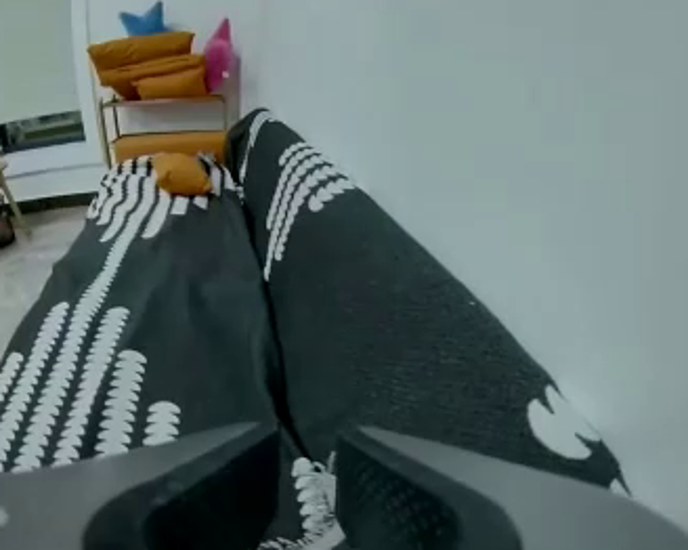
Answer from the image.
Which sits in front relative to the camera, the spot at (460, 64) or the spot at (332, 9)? spot at (460, 64)
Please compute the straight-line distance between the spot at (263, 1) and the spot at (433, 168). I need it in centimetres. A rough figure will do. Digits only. 159
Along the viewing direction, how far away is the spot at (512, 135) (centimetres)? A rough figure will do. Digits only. 20
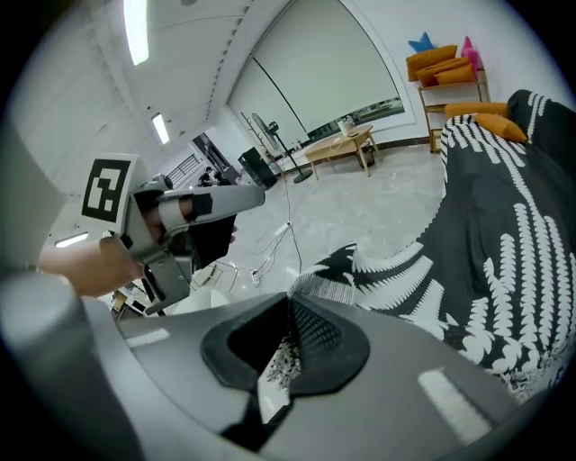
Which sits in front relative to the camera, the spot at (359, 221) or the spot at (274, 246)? spot at (359, 221)
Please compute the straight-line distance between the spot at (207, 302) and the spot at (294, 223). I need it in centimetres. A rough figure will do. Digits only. 106
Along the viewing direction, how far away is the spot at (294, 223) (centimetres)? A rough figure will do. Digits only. 142
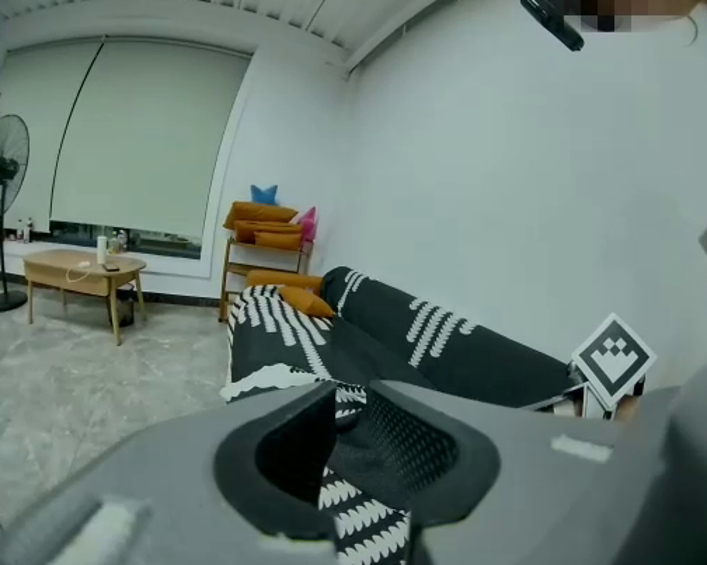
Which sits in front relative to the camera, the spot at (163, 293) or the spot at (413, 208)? spot at (413, 208)
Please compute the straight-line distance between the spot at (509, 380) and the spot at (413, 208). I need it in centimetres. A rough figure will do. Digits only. 87
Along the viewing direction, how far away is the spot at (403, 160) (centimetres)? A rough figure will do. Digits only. 112
